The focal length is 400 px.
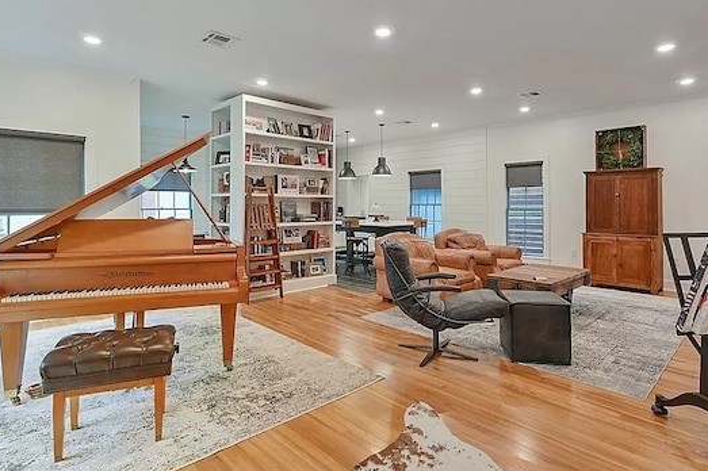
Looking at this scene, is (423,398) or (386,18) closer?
(423,398)

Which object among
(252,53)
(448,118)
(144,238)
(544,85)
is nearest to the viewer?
(144,238)

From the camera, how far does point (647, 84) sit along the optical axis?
5.03m

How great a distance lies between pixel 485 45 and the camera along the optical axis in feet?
12.6

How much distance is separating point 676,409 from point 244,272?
9.54 feet

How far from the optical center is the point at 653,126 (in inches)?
235

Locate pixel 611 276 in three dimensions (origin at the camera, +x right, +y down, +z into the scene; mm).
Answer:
(3838, 604, 5917)

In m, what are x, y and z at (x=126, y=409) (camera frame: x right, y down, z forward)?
(-1.40, 1.06, 2.47)

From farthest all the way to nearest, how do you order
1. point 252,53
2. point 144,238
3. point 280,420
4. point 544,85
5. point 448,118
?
point 448,118
point 544,85
point 252,53
point 144,238
point 280,420

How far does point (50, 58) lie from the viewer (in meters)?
4.21

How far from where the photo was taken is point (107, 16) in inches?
127

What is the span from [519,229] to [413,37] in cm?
507

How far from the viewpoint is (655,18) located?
3.23 m

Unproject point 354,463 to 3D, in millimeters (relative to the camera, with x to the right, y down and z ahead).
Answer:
(0, 1107, 1971)

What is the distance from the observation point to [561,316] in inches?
123

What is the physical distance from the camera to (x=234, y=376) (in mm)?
2943

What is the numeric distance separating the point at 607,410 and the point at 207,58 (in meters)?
4.64

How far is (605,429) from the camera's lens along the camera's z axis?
2.26 meters

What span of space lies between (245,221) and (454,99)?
3547 mm

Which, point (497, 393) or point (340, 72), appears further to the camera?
point (340, 72)

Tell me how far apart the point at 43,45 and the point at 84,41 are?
0.48 m

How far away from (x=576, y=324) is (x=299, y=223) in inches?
151
